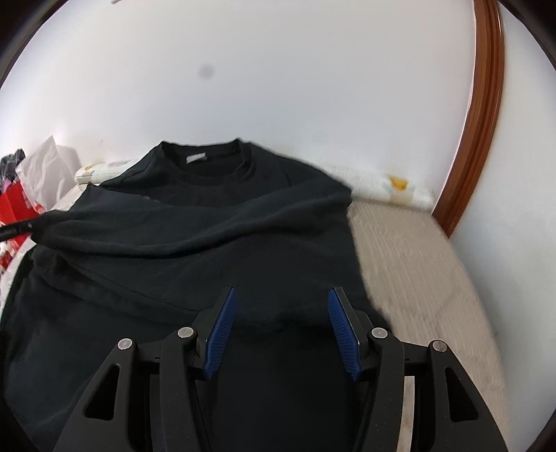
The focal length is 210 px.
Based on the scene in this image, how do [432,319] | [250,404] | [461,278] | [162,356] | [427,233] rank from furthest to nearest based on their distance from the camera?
[427,233], [461,278], [432,319], [250,404], [162,356]

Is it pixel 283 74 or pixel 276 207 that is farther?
pixel 283 74

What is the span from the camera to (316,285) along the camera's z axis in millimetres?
205

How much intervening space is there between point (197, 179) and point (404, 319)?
369 millimetres

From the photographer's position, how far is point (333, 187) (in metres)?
0.327

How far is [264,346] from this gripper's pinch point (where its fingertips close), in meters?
0.062

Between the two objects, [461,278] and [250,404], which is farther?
[461,278]

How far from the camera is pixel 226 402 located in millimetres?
117

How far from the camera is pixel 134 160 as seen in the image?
371 millimetres

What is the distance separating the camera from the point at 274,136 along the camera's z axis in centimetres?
38.7

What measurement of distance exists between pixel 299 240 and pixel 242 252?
67mm

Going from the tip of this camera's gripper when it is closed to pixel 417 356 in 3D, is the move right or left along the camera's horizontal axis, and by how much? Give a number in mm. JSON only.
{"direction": "right", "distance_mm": 50}

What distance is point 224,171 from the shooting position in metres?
0.352

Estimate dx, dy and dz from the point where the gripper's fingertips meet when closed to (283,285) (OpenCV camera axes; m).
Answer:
(-0.002, 0.013, 0.074)

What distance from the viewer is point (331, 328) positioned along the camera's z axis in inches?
6.74

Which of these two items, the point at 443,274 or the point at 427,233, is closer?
the point at 443,274

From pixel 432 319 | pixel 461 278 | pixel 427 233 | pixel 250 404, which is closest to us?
pixel 250 404

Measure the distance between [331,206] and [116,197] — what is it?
14.43 inches

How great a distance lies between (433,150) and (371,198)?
22.0cm

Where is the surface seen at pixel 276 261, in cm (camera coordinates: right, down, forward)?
(-0.8, 2.9, 22.5)

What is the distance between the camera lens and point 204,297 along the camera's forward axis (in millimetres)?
185

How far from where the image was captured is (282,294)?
0.638ft

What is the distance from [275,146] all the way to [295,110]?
84 millimetres

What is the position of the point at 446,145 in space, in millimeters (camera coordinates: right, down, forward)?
(383, -208, 367)

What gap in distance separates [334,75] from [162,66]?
0.363 metres

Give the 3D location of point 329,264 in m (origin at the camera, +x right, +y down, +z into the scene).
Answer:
(0.050, 0.033, 0.230)

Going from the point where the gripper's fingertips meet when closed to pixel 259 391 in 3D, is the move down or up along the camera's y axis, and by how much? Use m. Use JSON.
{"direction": "down", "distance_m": 0.078}
